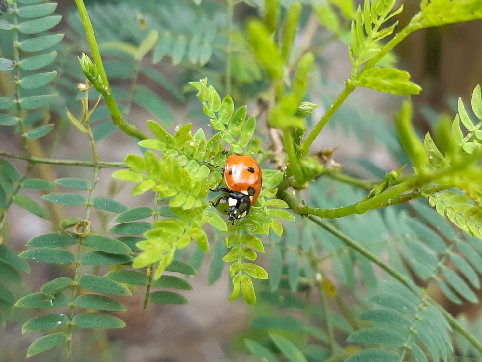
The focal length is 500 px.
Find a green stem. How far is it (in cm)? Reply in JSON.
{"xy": [371, 202], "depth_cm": 6.3}
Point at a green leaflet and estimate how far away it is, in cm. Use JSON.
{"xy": [388, 81], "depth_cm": 6.1}
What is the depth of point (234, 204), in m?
0.075
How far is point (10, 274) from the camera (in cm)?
7.9
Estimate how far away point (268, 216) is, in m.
0.073
